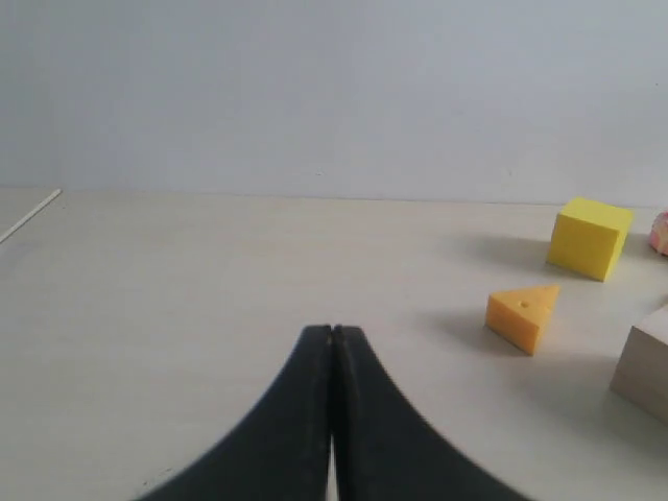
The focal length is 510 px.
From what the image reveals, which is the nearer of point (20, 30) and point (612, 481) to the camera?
point (612, 481)

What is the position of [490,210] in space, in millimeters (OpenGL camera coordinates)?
(209, 23, -683)

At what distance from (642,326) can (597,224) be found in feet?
0.557

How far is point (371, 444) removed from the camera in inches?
2.79

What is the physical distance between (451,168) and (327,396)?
24.58 inches

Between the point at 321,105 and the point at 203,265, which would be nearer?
the point at 203,265

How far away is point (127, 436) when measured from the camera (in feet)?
1.140

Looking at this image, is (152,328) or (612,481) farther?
(152,328)

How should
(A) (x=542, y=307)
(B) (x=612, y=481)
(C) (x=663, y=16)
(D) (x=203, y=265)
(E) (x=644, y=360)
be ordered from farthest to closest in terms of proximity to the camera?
(C) (x=663, y=16) > (D) (x=203, y=265) > (A) (x=542, y=307) > (E) (x=644, y=360) > (B) (x=612, y=481)

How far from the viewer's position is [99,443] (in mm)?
343

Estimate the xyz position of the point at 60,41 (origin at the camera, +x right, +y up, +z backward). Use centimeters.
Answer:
(-32.0, 21.9, -61.0)

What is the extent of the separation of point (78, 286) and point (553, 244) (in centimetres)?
48.7

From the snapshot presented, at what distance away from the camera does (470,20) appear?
592 mm

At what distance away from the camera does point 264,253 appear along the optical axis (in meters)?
0.569

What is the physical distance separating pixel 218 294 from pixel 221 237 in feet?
0.383

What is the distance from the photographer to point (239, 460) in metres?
0.066

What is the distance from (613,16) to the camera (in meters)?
0.588

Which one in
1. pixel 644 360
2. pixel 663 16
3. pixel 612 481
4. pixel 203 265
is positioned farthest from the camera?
pixel 663 16

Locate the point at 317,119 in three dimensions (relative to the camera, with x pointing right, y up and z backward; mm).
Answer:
(-18, 137, -651)

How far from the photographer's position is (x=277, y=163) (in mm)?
682

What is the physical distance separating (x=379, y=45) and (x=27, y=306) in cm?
45.9

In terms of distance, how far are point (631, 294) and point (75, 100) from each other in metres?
0.668

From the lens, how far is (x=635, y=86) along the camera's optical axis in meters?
0.627
